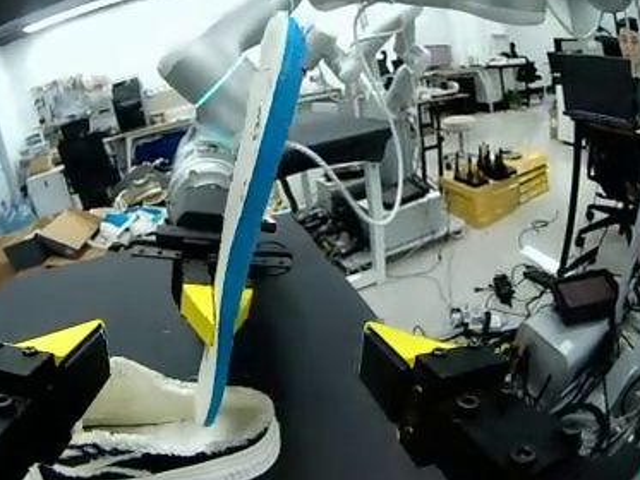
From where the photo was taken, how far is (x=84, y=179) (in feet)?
9.743

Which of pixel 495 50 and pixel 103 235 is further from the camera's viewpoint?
pixel 495 50

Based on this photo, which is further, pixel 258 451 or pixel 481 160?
pixel 481 160

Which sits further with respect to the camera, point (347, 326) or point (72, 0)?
point (72, 0)

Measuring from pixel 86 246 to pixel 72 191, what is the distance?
92.35 inches

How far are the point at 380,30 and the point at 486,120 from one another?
4.032 m

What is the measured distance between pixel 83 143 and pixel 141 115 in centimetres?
115.5

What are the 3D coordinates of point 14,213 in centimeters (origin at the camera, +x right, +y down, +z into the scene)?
(-299.3, -18.8, 265.9)

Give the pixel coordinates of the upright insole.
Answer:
(251, 184)

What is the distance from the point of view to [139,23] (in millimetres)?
3564

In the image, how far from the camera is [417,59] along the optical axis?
59.84 inches

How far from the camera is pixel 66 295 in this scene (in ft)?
1.722

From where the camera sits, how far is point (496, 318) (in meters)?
1.358

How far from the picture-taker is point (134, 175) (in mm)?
1464

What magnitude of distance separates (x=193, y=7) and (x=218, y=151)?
15.147 feet

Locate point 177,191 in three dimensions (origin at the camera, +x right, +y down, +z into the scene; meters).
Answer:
(-0.149, -0.051, 0.358)

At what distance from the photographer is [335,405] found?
0.312 m

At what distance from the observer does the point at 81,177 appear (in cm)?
294.3
